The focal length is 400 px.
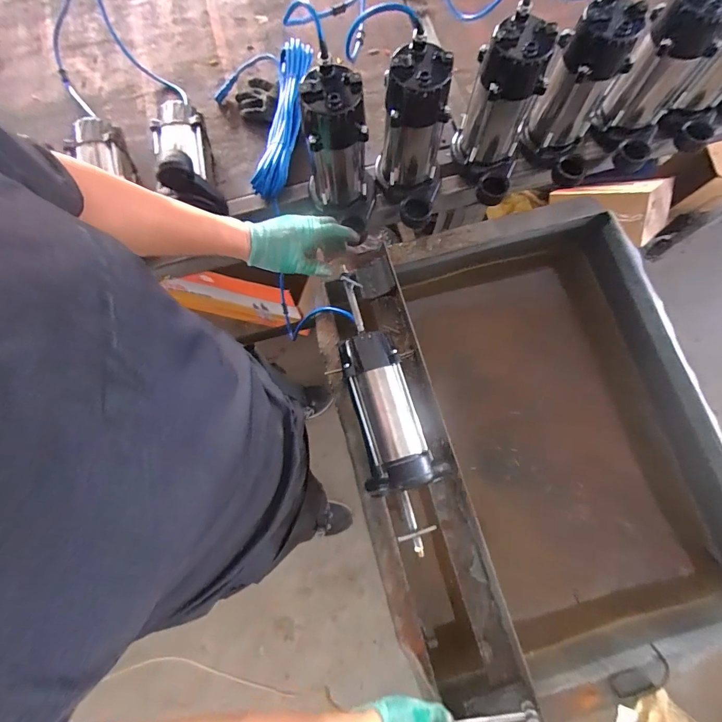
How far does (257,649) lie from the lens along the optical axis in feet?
4.010

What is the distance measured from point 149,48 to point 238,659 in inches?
63.35

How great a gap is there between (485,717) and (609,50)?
94.0cm

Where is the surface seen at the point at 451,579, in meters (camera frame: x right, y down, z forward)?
(0.200, 0.481, 0.878)

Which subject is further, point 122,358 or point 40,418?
point 122,358

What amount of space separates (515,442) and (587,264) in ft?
1.250

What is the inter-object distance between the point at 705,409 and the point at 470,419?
394 millimetres

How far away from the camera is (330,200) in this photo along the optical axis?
700 mm

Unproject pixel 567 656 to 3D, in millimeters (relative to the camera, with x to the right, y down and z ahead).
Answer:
(330, 473, 637)

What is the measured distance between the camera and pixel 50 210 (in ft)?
0.856

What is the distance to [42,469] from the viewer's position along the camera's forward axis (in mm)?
191

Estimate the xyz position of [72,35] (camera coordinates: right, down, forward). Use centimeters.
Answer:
(-61.4, -69.4, 84.7)

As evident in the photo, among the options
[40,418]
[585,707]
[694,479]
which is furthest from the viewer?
[694,479]

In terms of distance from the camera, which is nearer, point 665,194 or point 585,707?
point 585,707

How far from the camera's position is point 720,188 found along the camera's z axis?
1.225m

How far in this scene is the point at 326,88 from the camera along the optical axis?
531 millimetres

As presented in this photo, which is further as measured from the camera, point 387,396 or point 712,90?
point 712,90

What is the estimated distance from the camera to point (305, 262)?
0.585m

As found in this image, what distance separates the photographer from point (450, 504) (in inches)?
24.50

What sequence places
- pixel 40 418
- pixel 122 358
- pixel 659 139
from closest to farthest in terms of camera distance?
1. pixel 40 418
2. pixel 122 358
3. pixel 659 139

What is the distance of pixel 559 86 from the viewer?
0.647 metres

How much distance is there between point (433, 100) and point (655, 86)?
0.409 m

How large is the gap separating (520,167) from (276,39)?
571 mm
